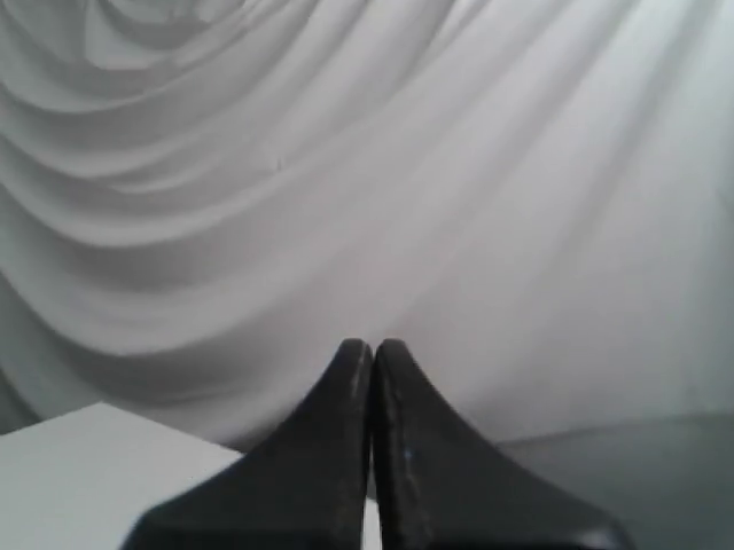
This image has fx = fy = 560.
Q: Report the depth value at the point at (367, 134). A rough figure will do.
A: Roughly 969 millimeters from the viewpoint.
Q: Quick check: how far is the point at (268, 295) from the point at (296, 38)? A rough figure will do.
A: Estimated: 469 millimeters.
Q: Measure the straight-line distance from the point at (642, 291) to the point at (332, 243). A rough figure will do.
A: The distance is about 505 millimeters.
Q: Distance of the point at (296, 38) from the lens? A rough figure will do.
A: 1007 millimeters or so.
